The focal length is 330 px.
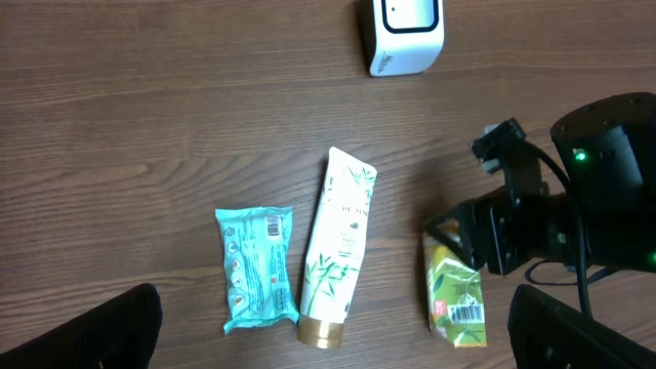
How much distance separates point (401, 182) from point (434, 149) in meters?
0.068

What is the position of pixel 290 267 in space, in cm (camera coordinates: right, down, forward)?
(-4.5, 9.4, 38.6)

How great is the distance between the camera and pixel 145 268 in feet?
1.182

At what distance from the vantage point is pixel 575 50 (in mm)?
518

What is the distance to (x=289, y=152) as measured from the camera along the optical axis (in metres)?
0.411

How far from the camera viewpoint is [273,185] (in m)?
0.400

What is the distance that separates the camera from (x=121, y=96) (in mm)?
390

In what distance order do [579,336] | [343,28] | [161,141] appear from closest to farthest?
[579,336] < [161,141] < [343,28]

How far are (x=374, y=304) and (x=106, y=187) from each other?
335 mm

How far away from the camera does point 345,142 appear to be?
1.396ft

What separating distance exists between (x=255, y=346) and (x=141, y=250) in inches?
6.44

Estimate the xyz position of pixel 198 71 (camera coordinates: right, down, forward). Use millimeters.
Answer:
(-163, -142, 411)

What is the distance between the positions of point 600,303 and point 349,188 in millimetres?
382

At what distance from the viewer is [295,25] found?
44.5 cm

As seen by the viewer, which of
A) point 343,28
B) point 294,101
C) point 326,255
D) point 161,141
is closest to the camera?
point 326,255

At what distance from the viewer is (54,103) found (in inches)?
14.81

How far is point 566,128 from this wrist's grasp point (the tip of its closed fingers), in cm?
22.6

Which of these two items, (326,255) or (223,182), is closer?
(326,255)

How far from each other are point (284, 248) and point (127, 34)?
1.068 feet

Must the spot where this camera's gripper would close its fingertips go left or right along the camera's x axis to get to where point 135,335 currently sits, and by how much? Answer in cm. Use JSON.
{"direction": "left", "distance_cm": 4.9}

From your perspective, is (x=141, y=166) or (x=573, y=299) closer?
(x=141, y=166)

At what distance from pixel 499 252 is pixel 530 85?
1.072 feet

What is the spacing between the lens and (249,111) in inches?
16.23

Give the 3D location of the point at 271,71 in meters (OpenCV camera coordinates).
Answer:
(-0.075, -0.147, 0.427)

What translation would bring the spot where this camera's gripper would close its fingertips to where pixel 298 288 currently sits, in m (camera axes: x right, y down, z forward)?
(-0.034, 0.085, 0.288)

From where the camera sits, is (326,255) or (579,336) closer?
(579,336)

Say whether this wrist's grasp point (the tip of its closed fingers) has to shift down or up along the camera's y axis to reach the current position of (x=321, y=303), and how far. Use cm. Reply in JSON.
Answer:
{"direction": "down", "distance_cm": 8.8}
